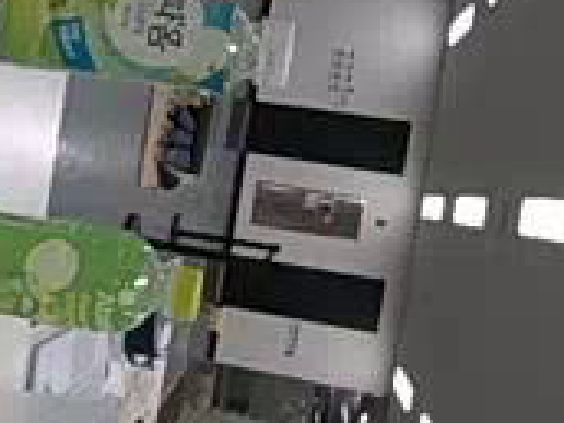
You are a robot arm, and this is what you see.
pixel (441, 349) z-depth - 291 inches.
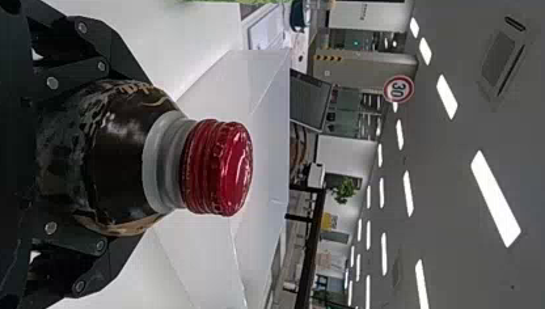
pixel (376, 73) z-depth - 274 inches.
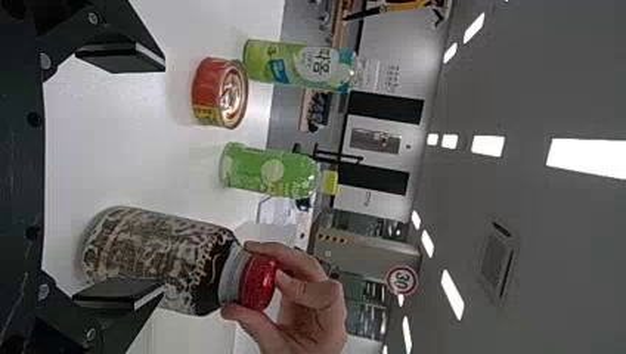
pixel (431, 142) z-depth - 333 inches.
